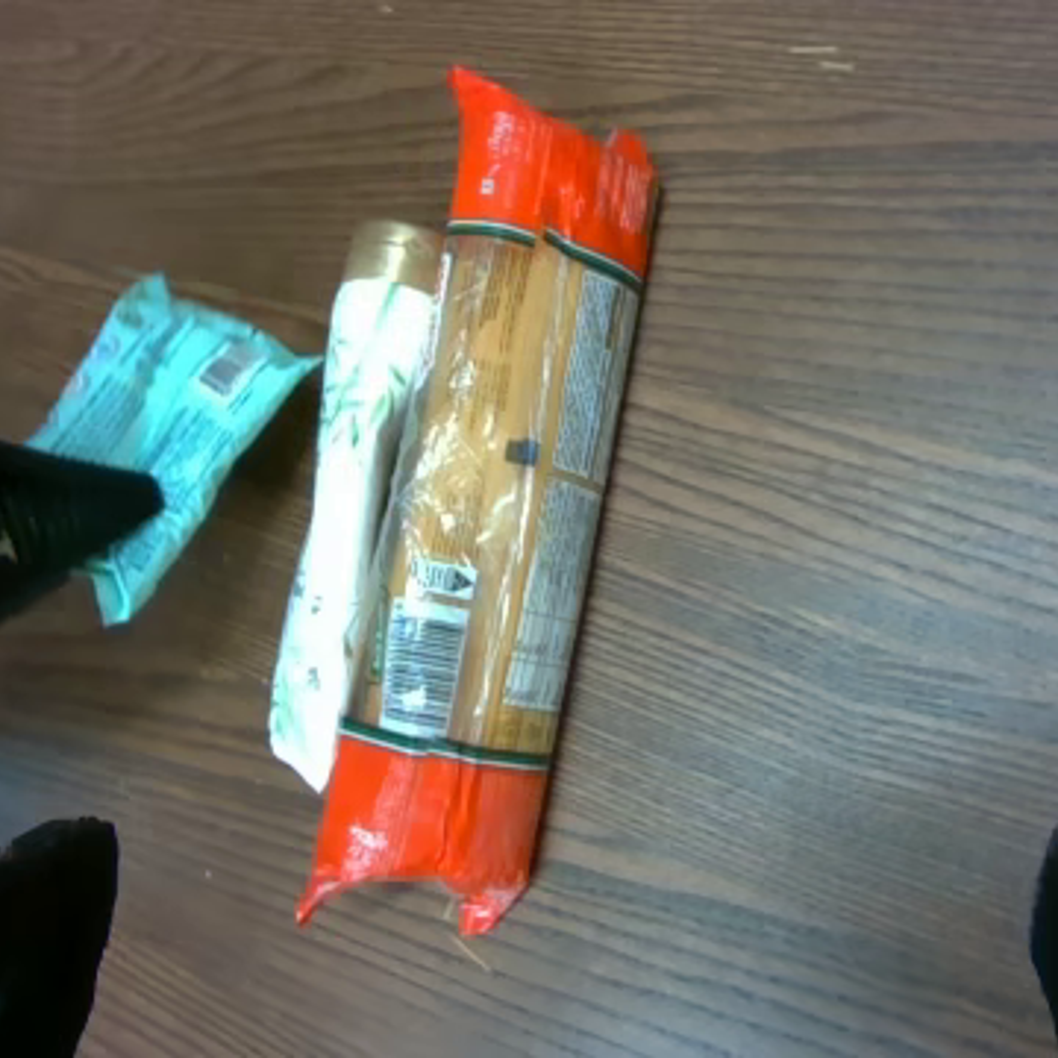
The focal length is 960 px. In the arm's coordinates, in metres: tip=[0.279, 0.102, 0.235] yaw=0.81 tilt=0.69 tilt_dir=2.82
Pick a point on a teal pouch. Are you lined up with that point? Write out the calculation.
Teal pouch: pixel (180, 383)
Going straight down, the gripper lands at: (810, 756)
Offset right in the image ≈ -0.237 m
Offset up in the image ≈ 0.144 m
Image right, in the arm's axes = (cos(yaw), sin(yaw)) = (cos(0.81), sin(0.81)) = (0.689, 0.724)
Image up, in the arm's axes = (-sin(yaw), cos(yaw)) = (-0.724, 0.689)
Move = offset right · image right + offset up · image up = -0.237 · (0.689, 0.724) + 0.144 · (-0.724, 0.689) = (-0.268, -0.072) m
Goal = tip + move = (0.279, 0.102) + (-0.268, -0.072) = (0.011, 0.030) m
Distance to move = √((-0.268)² + (-0.072)²) = 0.278 m
Lined up (within 0.02 m)? 0.278 ≥ 0.02, so no
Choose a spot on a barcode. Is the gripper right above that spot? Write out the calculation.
Barcode: pixel (430, 627)
Going straight down, the gripper lands at: (810, 756)
Offset right in the image ≈ -0.118 m
Offset up in the image ≈ 0.043 m
Image right, in the arm's axes = (cos(yaw), sin(yaw)) = (cos(0.81), sin(0.81)) = (0.689, 0.724)
Image up, in the arm's axes = (-sin(yaw), cos(yaw)) = (-0.724, 0.689)
Move = offset right · image right + offset up · image up = -0.118 · (0.689, 0.724) + 0.043 · (-0.724, 0.689) = (-0.112, -0.056) m
Goal = tip + move = (0.279, 0.102) + (-0.112, -0.056) = (0.167, 0.046) m
Distance to move = √((-0.112)² + (-0.056)²) = 0.125 m
Lined up (within 0.02 m)? 0.125 ≥ 0.02, so no
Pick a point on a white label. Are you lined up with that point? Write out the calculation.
White label: pixel (571, 504)
Going straight down, the gripper lands at: (810, 756)
Offset right in the image ≈ -0.079 m
Offset up in the image ≈ 0.089 m
Image right, in the arm's axes = (cos(yaw), sin(yaw)) = (cos(0.81), sin(0.81)) = (0.689, 0.724)
Image up, in the arm's axes = (-sin(yaw), cos(yaw)) = (-0.724, 0.689)
Move = offset right · image right + offset up · image up = -0.079 · (0.689, 0.724) + 0.089 · (-0.724, 0.689) = (-0.119, 0.004) m
Goal = tip + move = (0.279, 0.102) + (-0.119, 0.004) = (0.160, 0.106) m
Distance to move = √((-0.119)² + 0.004²) = 0.119 m
Lined up (within 0.02 m)? 0.119 ≥ 0.02, so no
